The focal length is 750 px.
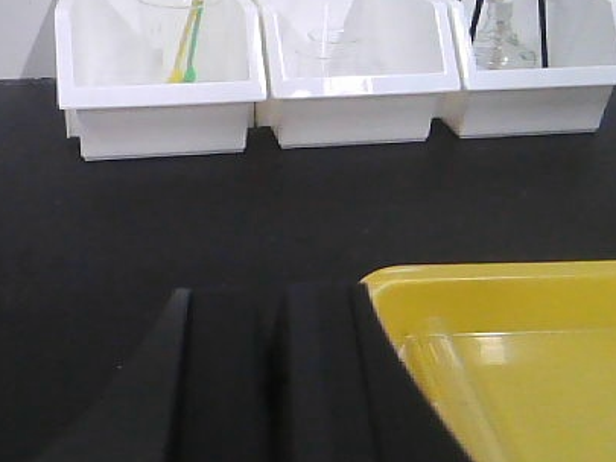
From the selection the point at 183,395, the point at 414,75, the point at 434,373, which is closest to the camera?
the point at 183,395

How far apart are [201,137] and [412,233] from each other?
18.9cm

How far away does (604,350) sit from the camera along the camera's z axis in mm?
422

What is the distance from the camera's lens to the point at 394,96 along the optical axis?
605mm

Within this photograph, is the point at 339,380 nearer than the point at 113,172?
Yes

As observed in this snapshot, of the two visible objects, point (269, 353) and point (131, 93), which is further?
point (131, 93)

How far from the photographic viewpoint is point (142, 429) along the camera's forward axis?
8.0 centimetres

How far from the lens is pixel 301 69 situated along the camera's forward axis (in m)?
0.76

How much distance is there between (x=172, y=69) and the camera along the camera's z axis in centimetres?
67.3

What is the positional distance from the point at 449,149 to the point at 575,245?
156 millimetres

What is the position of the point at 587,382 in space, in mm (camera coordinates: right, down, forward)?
(141, 75, 401)

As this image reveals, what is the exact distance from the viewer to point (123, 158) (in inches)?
23.24

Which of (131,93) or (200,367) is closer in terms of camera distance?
(200,367)

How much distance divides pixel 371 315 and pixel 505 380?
12.24 inches

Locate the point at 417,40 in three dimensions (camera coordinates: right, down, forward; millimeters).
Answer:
(96, -166, 647)

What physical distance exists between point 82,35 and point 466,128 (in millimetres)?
334

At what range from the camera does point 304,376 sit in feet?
0.30

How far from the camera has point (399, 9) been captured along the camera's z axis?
0.68 metres

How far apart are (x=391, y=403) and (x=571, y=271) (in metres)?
0.36

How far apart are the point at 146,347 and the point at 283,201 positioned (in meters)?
0.45

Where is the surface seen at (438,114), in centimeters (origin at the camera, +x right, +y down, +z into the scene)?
(11.9, -10.6, 68.0)

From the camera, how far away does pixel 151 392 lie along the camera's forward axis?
0.09 m

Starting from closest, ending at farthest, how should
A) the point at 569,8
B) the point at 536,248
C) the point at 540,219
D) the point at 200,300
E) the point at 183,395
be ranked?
1. the point at 183,395
2. the point at 200,300
3. the point at 536,248
4. the point at 540,219
5. the point at 569,8
